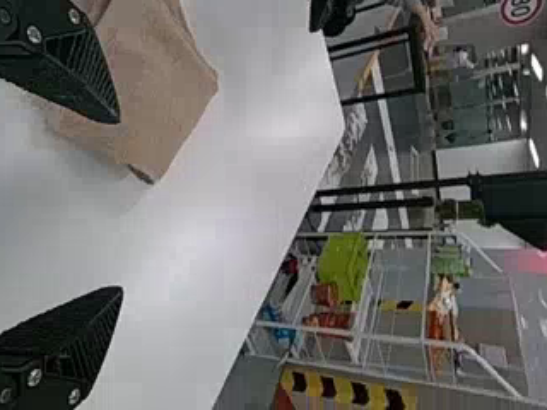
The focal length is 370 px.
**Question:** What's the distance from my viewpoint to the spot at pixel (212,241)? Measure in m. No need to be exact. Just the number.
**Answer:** 0.52

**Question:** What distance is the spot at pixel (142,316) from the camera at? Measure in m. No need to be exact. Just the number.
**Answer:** 0.40

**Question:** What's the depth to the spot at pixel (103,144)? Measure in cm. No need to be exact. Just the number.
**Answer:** 34

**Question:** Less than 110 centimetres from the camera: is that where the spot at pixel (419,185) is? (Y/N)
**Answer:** N

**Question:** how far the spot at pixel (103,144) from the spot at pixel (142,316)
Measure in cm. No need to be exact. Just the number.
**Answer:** 19

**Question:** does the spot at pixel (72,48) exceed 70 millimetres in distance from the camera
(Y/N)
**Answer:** Y

